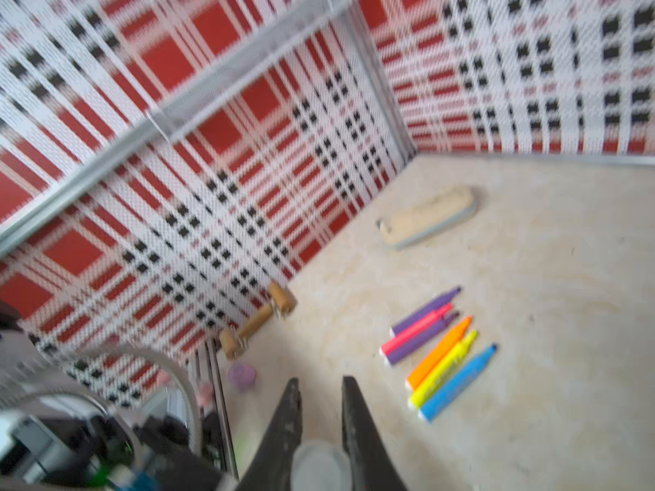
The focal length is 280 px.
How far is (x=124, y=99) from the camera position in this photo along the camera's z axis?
49.6cm

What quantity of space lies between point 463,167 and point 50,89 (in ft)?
2.598

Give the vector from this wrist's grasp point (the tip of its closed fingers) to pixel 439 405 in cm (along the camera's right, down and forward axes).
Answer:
(13.1, 12.5, 23.0)

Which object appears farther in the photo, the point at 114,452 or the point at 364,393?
the point at 364,393

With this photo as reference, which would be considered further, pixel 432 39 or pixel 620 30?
pixel 432 39

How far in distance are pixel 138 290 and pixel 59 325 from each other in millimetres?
148

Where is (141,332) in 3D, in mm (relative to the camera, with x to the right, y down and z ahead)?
(-426, 185, 624)

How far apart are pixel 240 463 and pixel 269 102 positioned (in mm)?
644

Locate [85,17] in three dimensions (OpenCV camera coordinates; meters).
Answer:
(-0.404, -0.355, 0.445)

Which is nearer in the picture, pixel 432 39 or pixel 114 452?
pixel 114 452

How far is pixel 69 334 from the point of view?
55.9 cm

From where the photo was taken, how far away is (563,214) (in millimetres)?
416

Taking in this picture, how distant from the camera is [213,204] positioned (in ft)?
2.043

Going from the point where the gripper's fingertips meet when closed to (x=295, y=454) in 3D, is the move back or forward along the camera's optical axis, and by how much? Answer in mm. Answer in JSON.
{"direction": "back", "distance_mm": 31}

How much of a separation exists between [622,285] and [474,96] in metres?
0.427

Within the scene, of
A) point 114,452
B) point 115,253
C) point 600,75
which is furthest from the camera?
point 115,253

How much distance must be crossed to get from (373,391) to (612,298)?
29.9cm

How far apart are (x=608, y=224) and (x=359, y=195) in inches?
20.74

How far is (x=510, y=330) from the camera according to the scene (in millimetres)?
350

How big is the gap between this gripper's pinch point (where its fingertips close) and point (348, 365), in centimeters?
36.6

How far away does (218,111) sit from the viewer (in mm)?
575

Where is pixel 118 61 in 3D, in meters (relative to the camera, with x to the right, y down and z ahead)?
(-0.374, -0.306, 0.479)

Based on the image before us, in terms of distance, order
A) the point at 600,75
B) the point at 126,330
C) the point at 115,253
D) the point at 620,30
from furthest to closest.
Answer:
the point at 126,330 > the point at 115,253 > the point at 600,75 > the point at 620,30

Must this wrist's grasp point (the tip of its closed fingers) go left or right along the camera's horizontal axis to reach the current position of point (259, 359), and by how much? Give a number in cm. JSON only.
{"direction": "left", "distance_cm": 13.6}

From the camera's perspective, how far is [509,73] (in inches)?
19.77

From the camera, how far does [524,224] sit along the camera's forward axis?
440 mm

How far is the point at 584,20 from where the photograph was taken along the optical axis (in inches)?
15.23
